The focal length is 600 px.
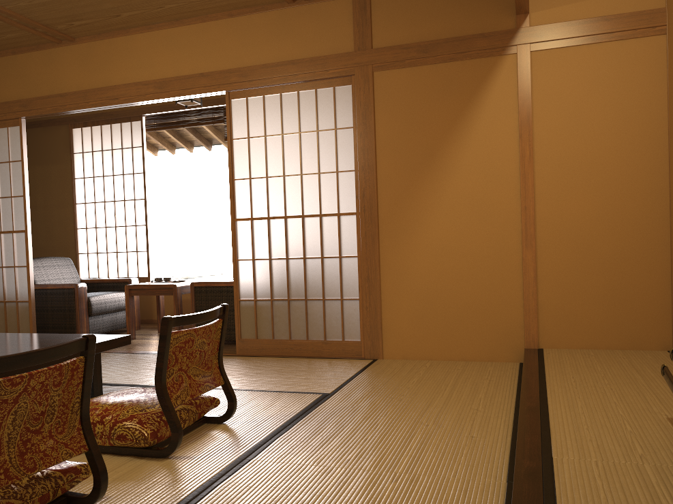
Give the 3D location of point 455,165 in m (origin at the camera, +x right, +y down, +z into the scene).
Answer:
(0.77, -0.56, 3.92)

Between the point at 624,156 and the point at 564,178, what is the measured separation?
350mm

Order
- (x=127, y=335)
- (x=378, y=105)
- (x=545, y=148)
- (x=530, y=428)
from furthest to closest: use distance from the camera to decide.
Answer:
1. (x=378, y=105)
2. (x=545, y=148)
3. (x=127, y=335)
4. (x=530, y=428)

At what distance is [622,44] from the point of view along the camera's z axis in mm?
3604

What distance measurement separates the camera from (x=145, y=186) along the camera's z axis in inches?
260

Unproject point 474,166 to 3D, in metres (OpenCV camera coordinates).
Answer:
(0.89, -0.55, 3.88)

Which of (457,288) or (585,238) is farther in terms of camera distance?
(457,288)

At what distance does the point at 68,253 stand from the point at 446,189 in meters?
4.89

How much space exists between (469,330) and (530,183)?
3.30 feet

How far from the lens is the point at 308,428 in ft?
8.57

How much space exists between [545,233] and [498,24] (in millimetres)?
1341

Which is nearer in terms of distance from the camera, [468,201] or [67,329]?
[468,201]

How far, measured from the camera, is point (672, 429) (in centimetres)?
214

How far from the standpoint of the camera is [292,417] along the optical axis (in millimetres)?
2791

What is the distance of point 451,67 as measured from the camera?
391 cm

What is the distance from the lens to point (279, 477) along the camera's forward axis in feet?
6.76

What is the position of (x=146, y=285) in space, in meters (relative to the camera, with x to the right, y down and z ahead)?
(-1.67, 0.29, 5.31)

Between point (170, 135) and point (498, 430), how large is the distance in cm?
650

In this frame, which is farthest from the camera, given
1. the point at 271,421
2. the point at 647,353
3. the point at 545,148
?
the point at 545,148

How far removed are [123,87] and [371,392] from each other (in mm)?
3088

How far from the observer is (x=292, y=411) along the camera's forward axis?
2.88 metres

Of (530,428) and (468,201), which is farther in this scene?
(468,201)

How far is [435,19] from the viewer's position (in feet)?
12.9
